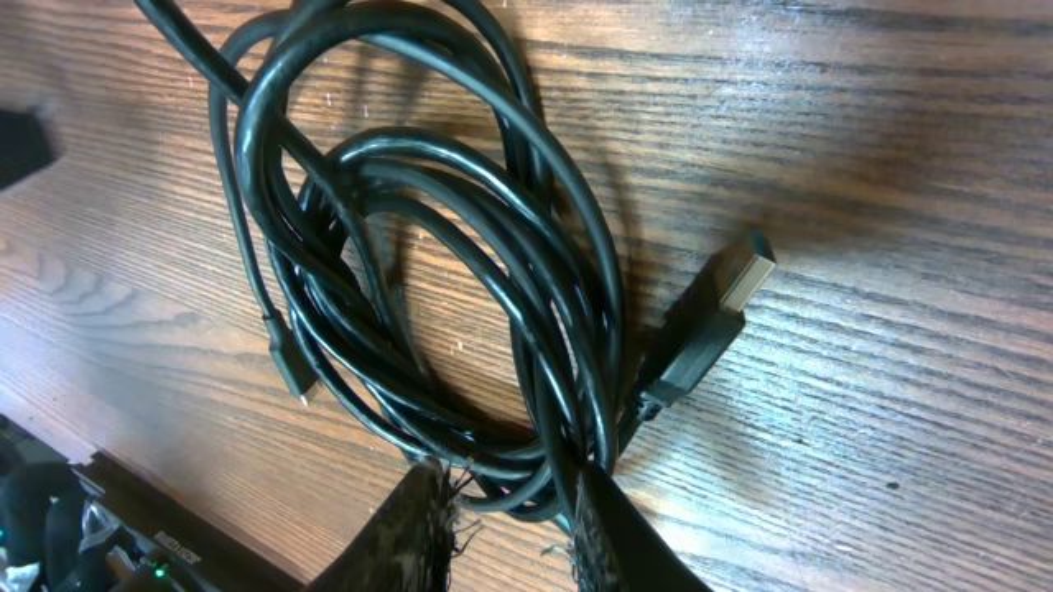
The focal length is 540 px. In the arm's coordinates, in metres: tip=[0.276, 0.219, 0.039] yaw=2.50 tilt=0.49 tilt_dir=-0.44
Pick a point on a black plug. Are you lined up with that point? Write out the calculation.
Black plug: at (703, 326)
Going straight down, the gripper lands at: (572, 410)
Offset right in the image ≈ 0.021 m
Offset up in the image ≈ 0.021 m
Image right, in the arm's axes = (cos(yaw), sin(yaw)) = (cos(2.50), sin(2.50)) = (-0.801, 0.598)
Image up, in the arm's axes = (-sin(yaw), cos(yaw)) = (-0.598, -0.801)
Move = offset right × image right + offset up × image up = 0.021 × (-0.801, 0.598) + 0.021 × (-0.598, -0.801) = (-0.029, -0.004) m
Goal = tip + move = (0.276, 0.219) + (-0.029, -0.004) = (0.247, 0.215) m
Distance to move = √((-0.029)² + (-0.004)²) = 0.029 m
Lined up (within 0.02 m)? 0.029 ≥ 0.02, so no
